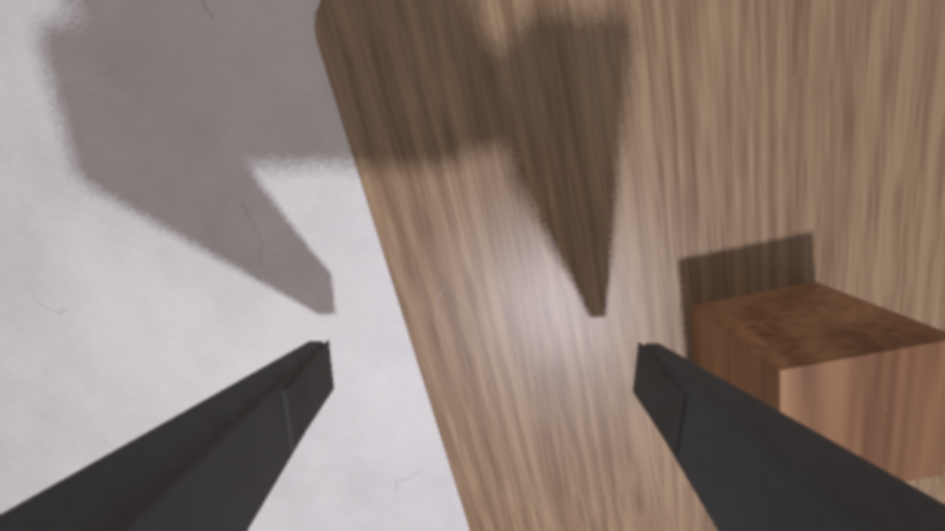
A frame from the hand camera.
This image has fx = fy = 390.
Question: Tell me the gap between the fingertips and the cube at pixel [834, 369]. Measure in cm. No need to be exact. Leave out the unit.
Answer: 8

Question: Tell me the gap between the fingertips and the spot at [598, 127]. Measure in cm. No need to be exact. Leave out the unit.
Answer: 7

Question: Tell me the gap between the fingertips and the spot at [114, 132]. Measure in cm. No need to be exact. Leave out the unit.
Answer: 13

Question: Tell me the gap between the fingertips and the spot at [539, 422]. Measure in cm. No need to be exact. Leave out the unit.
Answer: 5

